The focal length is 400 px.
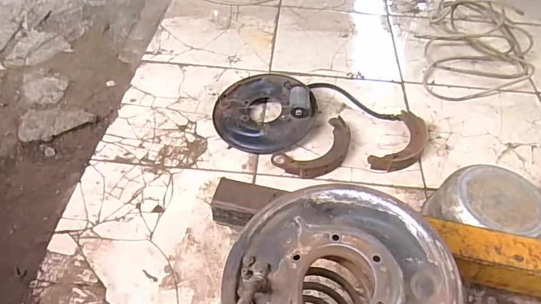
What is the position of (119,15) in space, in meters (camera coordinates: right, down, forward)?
(-0.514, -0.467, 1.375)

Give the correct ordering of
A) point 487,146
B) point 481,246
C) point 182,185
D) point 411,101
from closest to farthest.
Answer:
point 481,246 < point 182,185 < point 487,146 < point 411,101

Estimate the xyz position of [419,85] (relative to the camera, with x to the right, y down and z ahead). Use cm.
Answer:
(44.1, -19.8, 119.2)

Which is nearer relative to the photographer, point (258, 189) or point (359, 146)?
point (258, 189)

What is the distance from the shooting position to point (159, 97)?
3.680 ft

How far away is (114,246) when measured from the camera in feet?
2.718

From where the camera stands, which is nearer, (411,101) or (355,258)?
(355,258)

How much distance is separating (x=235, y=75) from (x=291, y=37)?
27.2 cm

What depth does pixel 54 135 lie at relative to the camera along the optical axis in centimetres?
99.9

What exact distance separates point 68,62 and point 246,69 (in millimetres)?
533

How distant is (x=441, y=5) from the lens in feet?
4.613

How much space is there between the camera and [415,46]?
130.1 cm

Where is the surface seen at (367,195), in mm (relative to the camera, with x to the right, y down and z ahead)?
(131, 59, 544)

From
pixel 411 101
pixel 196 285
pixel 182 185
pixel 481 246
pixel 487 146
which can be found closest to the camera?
pixel 481 246

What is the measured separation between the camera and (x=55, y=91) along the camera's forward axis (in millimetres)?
1095

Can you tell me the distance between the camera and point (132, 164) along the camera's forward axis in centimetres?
97.7

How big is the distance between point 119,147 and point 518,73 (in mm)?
1179

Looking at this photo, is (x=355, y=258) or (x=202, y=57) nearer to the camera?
(x=355, y=258)

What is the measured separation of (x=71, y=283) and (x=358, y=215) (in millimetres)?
575

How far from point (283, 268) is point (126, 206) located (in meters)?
0.515

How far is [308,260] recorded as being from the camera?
0.501 m

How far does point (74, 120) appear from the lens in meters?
1.027

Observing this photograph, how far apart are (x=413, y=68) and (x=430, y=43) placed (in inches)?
4.87
